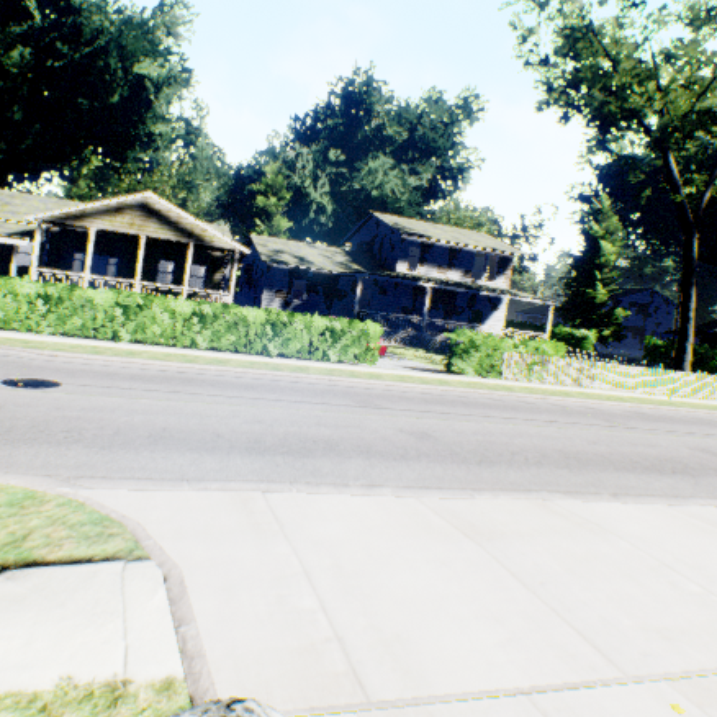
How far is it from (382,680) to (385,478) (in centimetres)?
414

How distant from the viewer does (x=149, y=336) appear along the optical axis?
56.4ft

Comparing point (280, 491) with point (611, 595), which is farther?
point (280, 491)

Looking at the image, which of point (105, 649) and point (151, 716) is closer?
point (151, 716)

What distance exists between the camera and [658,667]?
4.71m

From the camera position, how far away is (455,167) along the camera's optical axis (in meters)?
56.5

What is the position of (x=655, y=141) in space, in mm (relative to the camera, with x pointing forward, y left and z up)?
(28824, -15594, 11690)

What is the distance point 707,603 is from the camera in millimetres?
5938

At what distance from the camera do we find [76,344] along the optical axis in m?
15.1

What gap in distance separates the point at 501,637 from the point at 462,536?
68.0 inches

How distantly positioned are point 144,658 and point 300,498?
3252 millimetres

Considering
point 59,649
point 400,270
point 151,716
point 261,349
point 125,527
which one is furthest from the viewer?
point 400,270

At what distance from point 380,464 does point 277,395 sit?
4.86 meters

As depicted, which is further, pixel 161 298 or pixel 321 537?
pixel 161 298

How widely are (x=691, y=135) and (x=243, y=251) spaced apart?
27744mm

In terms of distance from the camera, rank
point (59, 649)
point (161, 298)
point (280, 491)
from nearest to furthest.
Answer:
point (59, 649), point (280, 491), point (161, 298)

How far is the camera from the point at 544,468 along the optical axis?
396 inches

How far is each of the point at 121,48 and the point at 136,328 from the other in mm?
46823

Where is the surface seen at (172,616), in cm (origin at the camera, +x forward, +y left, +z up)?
(388, 137, -184)

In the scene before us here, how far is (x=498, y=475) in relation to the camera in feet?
30.1

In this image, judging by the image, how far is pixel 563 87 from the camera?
29.6 metres

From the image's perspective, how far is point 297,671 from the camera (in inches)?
147

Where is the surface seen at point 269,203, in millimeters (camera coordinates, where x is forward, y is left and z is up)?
(50068, 9002, 15507)
